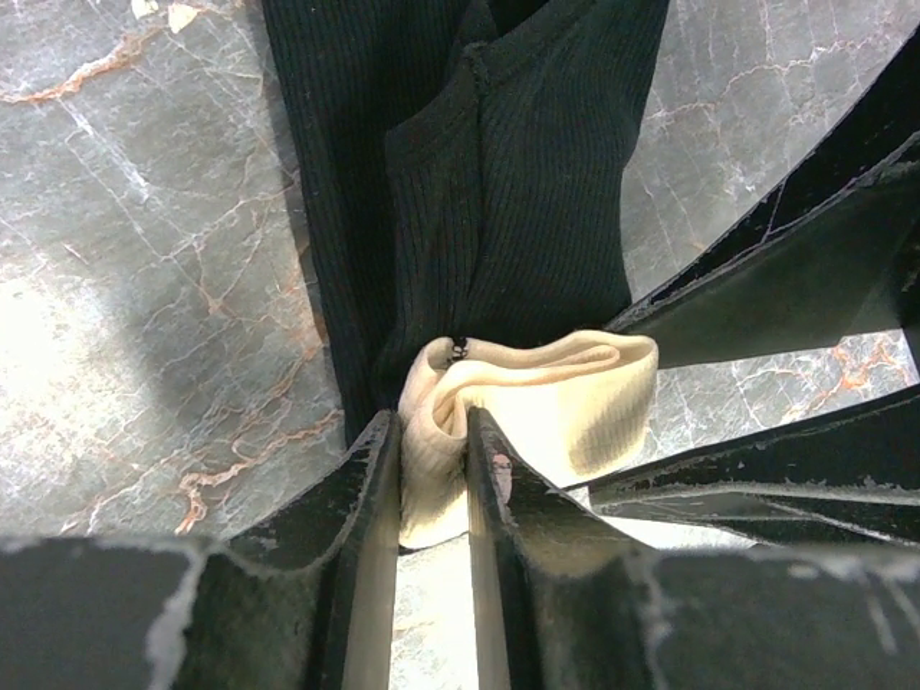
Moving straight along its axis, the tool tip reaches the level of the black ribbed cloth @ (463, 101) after 4.7 centimetres.
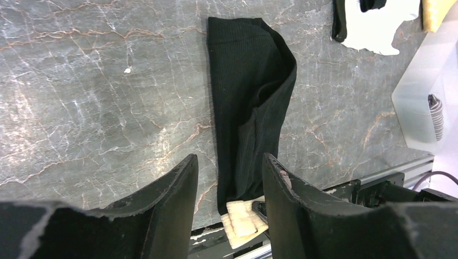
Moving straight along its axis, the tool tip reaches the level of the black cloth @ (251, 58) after 13.0 centimetres.
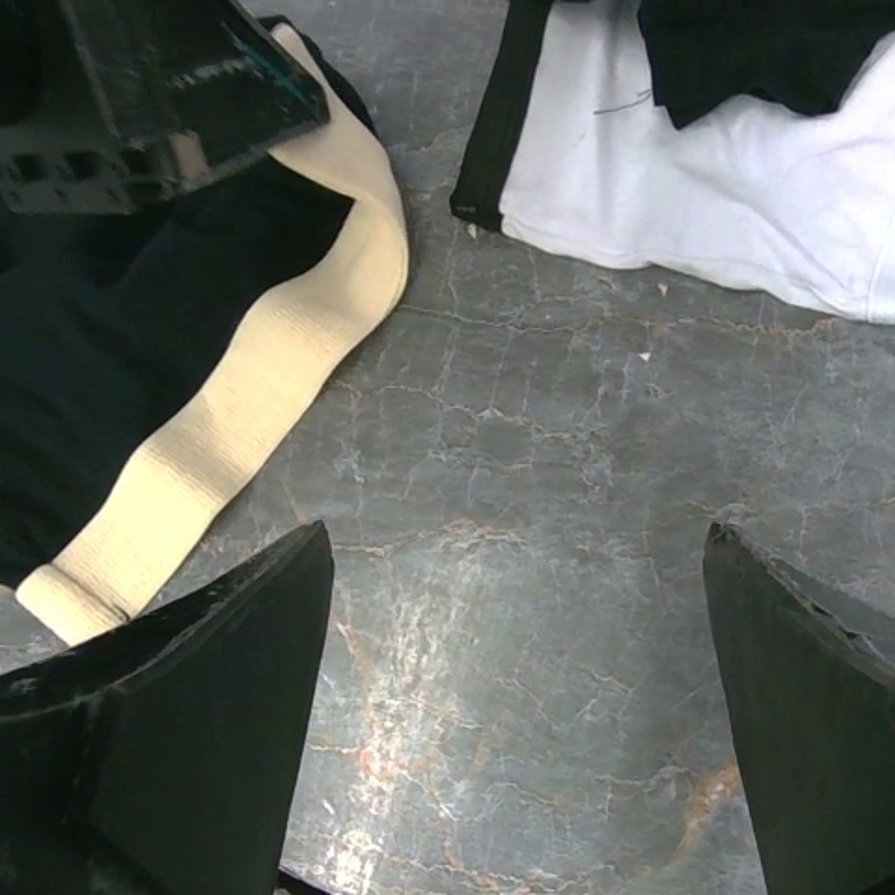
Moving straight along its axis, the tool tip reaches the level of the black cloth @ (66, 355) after 12.0 centimetres.
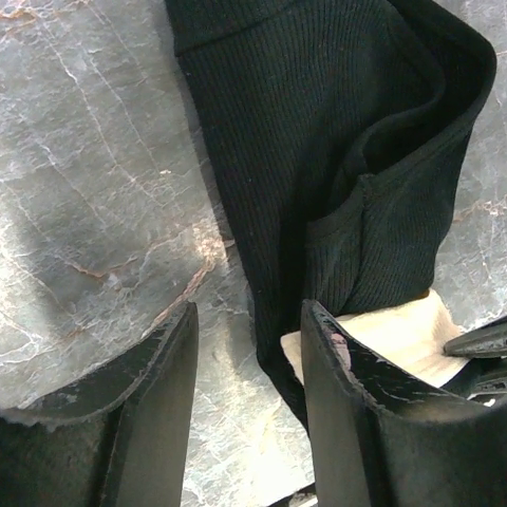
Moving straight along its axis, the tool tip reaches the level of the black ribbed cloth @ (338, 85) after 7.2 centimetres.
